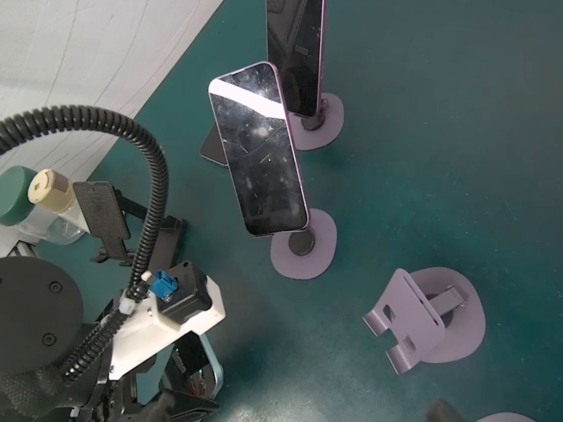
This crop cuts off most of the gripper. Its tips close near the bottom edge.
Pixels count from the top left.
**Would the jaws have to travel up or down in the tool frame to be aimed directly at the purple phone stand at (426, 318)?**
Down

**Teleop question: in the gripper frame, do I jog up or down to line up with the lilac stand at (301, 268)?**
Down

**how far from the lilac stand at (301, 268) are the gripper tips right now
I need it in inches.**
~11.9 inches

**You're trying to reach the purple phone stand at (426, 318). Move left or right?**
Right

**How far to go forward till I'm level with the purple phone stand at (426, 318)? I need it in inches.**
~5.4 inches

